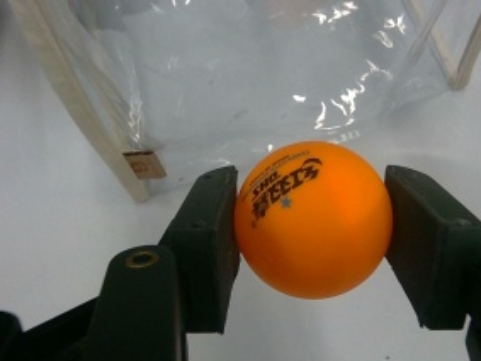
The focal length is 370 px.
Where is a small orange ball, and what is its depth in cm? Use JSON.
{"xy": [313, 215], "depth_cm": 8.7}
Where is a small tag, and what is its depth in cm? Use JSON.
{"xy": [143, 160], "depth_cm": 21.7}
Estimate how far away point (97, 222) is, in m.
0.261
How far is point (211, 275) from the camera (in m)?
0.078
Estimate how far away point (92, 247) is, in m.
0.257
